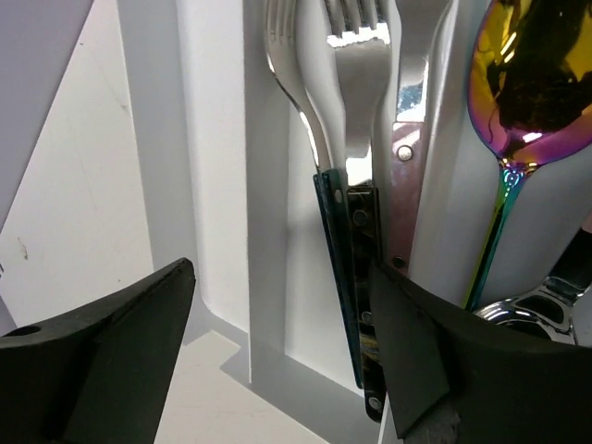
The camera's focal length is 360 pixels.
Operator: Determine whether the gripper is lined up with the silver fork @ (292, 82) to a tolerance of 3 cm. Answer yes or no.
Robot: no
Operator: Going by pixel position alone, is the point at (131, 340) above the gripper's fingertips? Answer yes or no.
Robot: No.
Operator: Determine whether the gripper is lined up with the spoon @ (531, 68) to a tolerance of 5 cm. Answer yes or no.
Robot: no
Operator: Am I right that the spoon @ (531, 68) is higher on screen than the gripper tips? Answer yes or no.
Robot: Yes.
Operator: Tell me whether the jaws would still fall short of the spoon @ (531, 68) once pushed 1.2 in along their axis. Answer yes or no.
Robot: no
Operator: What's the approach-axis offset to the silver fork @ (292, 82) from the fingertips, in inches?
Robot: Roughly 2.8 in ahead of the tips.
